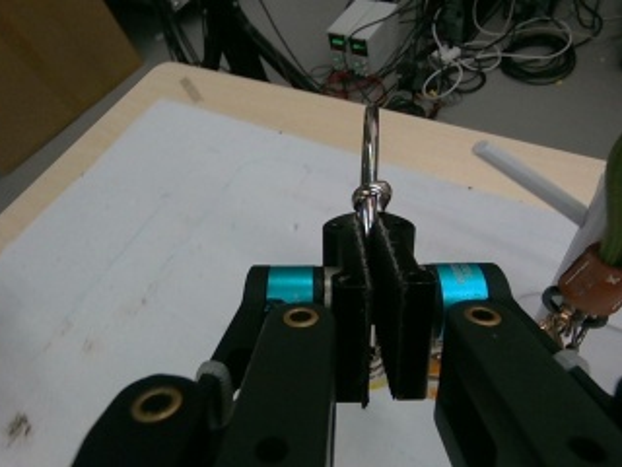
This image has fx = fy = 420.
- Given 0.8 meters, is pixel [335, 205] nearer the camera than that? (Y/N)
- Y.
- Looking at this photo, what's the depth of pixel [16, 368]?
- The image puts pixel [16, 368] at a depth of 0.358 meters.
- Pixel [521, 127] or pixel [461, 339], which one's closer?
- Between pixel [461, 339] and pixel [521, 127], the one more in the foreground is pixel [461, 339].
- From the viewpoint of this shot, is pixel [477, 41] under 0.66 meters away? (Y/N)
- N.
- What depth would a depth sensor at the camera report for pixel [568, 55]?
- In camera coordinates, pixel [568, 55] has a depth of 1.331 meters.
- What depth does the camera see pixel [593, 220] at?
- From the viewpoint of this photo, pixel [593, 220] is 0.153 meters away.
